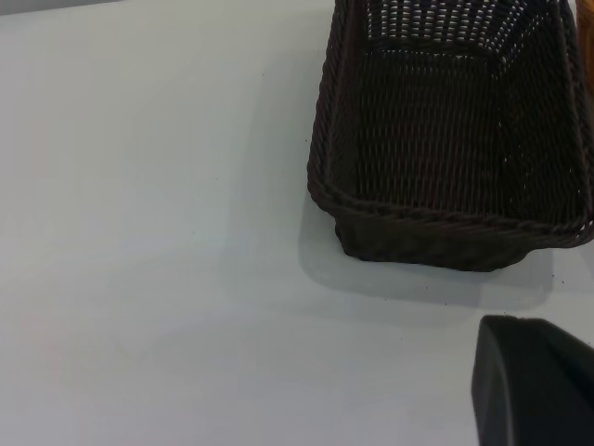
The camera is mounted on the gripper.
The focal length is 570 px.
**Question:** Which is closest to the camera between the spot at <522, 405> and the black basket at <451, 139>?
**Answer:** The spot at <522, 405>, it seems.

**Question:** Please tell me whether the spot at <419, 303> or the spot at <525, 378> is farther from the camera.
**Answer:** That would be the spot at <419, 303>.

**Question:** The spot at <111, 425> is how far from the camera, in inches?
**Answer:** I'd say 15.9 inches.

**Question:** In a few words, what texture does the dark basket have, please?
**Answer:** A woven, wicker-like texture

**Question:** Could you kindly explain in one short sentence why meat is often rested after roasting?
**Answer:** Resting lets the juices settle back through the meat, so fewer run out when it is carved.

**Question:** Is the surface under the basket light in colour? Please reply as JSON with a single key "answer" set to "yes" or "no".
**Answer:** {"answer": "yes"}

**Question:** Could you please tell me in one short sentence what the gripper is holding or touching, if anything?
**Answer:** The gripper doesn't appear to be holding or touching anything.

